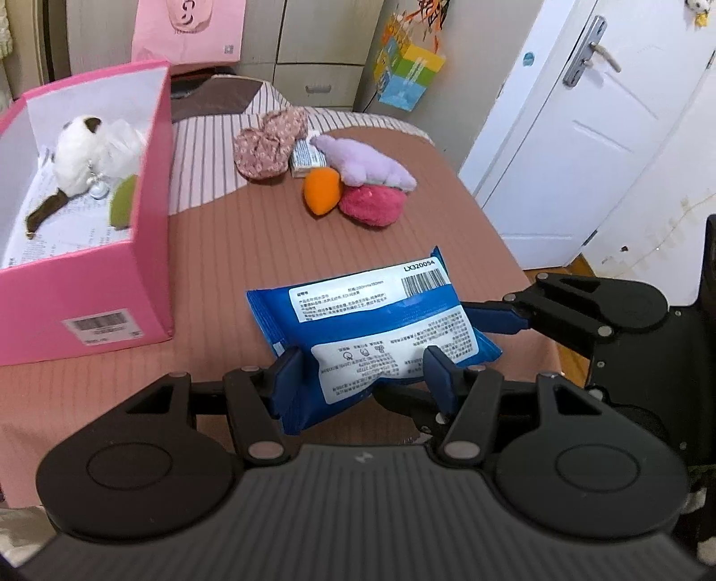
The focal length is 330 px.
Please report the distance between the lens and the brown bedspread at pixel (233, 250). [centimetres] Use a full sentence. As far as I can tell, the brown bedspread at pixel (233, 250) is 27.5cm from the camera.
By how much does the camera's distance to the white door at pixel (595, 134) exceed its distance to the floral pouch at pixel (269, 145) (centimetres)? Use a full sentence. With the floral pouch at pixel (269, 145) set to zero depth, the white door at pixel (595, 134) sits at 45.7cm.
From the purple plush at pixel (367, 163), how far is point (545, 280) (centimetres)? Use a full sentence. Going straight from the purple plush at pixel (367, 163) to point (545, 280) covers 20.5cm.
Which is the far one, the open pink box at pixel (148, 215) or the small tissue pack at pixel (307, 157)? Use a full sentence. Of the two, the open pink box at pixel (148, 215) and the small tissue pack at pixel (307, 157), the farther is the small tissue pack.
quick q: the pink puff at pixel (370, 204) under 60cm from the cam? Yes
Estimate how far from the lens the orange sponge at pixel (321, 192) is. [centimetres] Use a full sentence. In this image, the depth of the orange sponge at pixel (321, 192) is roughly 30.9cm.
I'm wondering how far the orange sponge at pixel (321, 192) is from the white door at pixel (595, 134). [centimetres] Use a full sentence. Taking depth into account, the white door at pixel (595, 134) and the orange sponge at pixel (321, 192) are 94.1cm apart.
